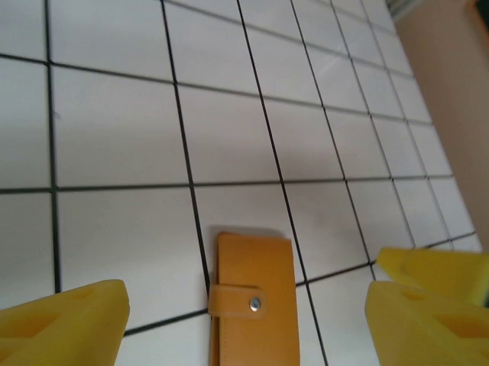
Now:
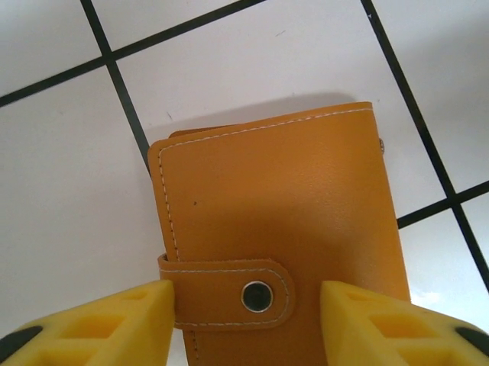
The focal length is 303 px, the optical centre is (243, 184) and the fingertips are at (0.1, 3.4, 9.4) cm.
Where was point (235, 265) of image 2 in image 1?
[247, 288]
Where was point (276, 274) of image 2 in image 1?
[262, 295]
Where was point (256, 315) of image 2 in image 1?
[254, 311]
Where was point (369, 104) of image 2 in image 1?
[290, 240]
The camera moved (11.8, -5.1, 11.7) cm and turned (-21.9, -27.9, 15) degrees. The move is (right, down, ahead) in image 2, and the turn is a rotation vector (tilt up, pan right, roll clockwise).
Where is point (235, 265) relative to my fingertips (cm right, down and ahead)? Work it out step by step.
In image 1: (247, 288)
Lens distortion: small
Without the rotation = (247, 288) rotated by (21.9, 27.9, -15) degrees = (419, 147)
Disparity in x = 419 - 235 = 184 px
Pixels from centre = 419 - 243 = 176 px
Depth = (focal length * move right - pixels from centre * move ahead) / disparity = (303 * 11.8 - 176 * 11.7) / 184 = (3575.4 - 2059.2) / 184 = 1516.2 / 184 = 8.2 cm
Right of the camera = (x - centre x) * depth / focal length = (235 - 243) * 8.2 / 303 = -0.2 cm
Down from the camera = (y - centre y) * depth / focal length = (265 - 184) * 8.2 / 303 = 2.2 cm
From the fingertips = (right, down, depth) - fingertips = (-0.2, 2.2, 8.2) - (0.1, 3.4, 9.4) = (-0.3, -1.2, -1.2) cm
Between the fingers? maybe
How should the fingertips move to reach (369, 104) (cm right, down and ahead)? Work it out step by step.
In image 1: (290, 240)
Lens distortion: small
Without the rotation = (290, 240) rotated by (21.9, 27.9, -15) degrees = (471, 79)
Disparity in x = 471 - 369 = 102 px
Pixels from centre = 471 - 243 = 228 px
Depth = (focal length * move right - pixels from centre * move ahead) / disparity = (303 * 11.8 - 228 * 11.7) / 102 = (3575.4 - 2667.6) / 102 = 907.8 / 102 = 8.9 cm
Right of the camera = (x - centre x) * depth / focal length = (369 - 243) * 8.9 / 303 = 3.7 cm
Down from the camera = (y - centre y) * depth / focal length = (104 - 184) * 8.9 / 303 = -2.3 cm
From the fingertips = (right, down, depth) - fingertips = (3.7, -2.3, 8.9) - (0.1, 3.4, 9.4) = (3.6, -5.7, -0.5) cm
Between the fingers? no
